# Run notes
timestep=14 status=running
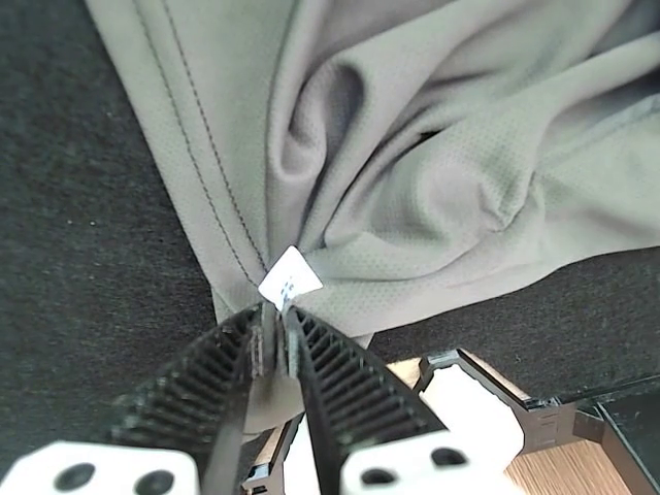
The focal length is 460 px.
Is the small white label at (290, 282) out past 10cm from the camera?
yes
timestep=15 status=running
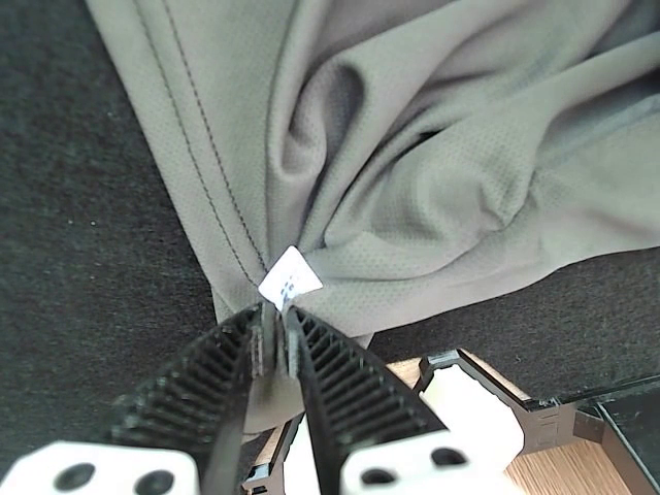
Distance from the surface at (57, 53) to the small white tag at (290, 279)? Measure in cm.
9.8
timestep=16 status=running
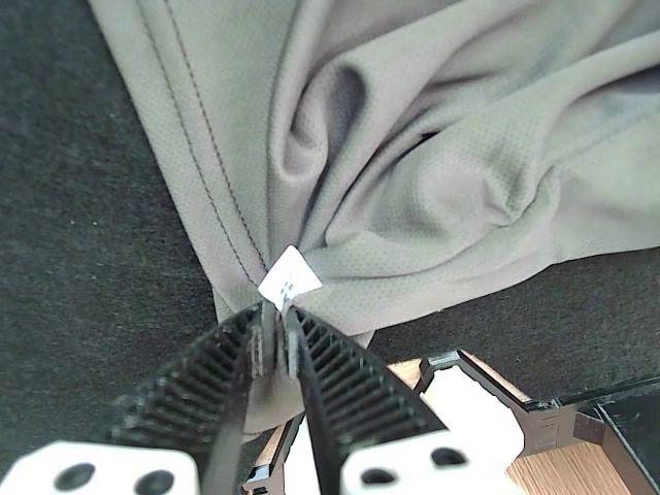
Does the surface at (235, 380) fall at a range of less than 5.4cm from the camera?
no
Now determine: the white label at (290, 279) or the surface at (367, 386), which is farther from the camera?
white label at (290, 279)
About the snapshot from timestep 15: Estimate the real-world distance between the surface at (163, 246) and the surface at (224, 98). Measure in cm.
6.1
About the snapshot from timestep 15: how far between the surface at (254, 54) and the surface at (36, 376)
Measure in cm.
16.0
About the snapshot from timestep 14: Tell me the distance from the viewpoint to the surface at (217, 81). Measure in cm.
14.3
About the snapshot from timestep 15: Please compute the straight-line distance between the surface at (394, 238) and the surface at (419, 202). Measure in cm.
1.5
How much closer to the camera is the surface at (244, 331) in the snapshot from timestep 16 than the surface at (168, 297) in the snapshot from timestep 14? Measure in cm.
4.7
